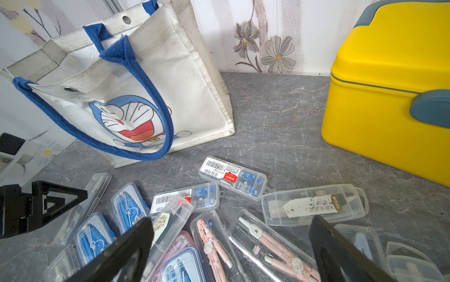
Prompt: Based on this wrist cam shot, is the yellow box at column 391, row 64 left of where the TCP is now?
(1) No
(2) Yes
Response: 1

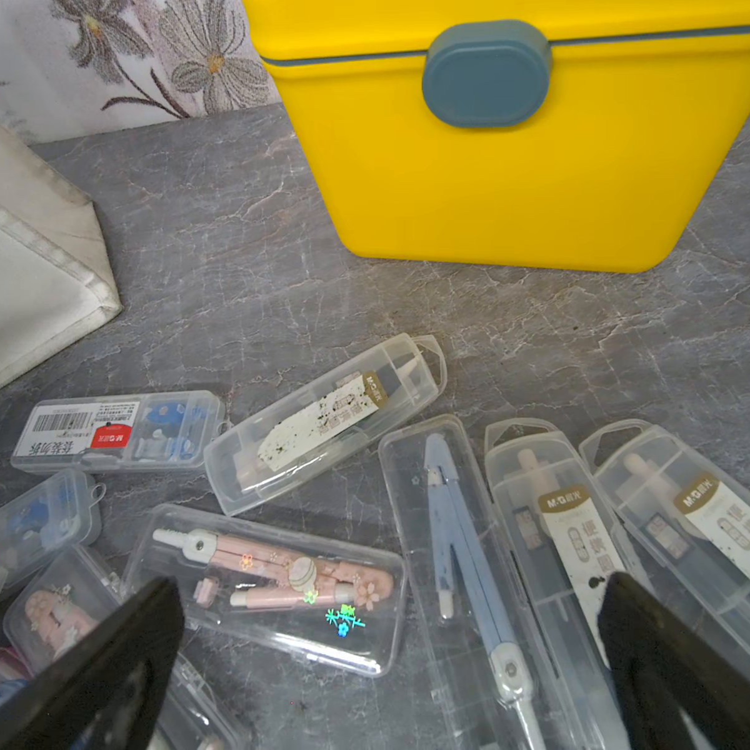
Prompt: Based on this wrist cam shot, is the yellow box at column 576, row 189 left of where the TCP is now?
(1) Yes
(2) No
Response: 2

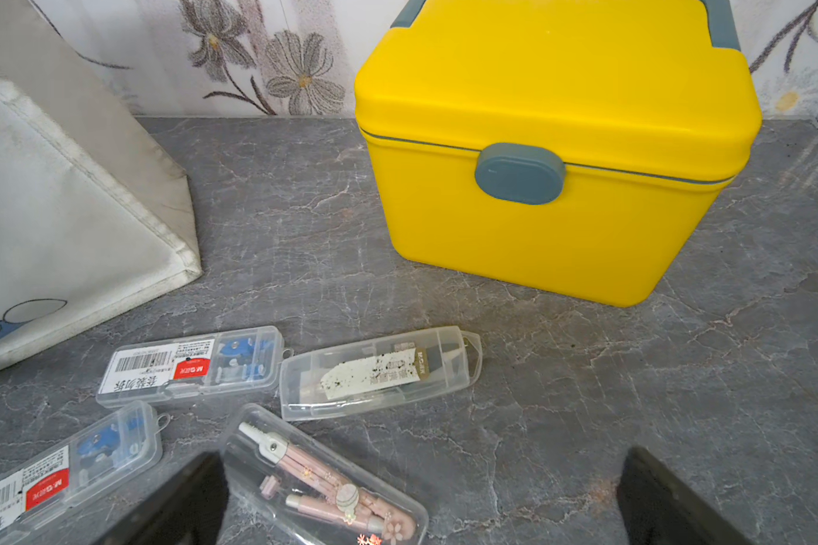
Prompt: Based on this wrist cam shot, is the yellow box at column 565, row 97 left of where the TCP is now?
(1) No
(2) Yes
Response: 1

